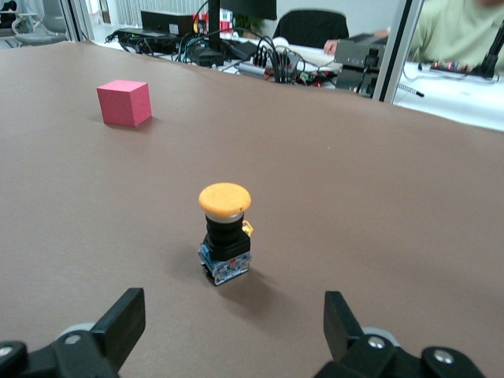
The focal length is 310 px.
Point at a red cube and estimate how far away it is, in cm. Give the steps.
Location: (124, 100)
Endpoints: (101, 106), (150, 100)
Apparent span = √((150 − 101)² + (106 − 100)²) = 49 px
Physical span ≈ 7.8 cm
Distance from the camera = focal length × physical span / apparent span = 310 × 7.8 / 49 = 49.3 cm
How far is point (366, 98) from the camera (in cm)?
70.6
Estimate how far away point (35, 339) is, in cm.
20.5
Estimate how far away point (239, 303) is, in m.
0.237
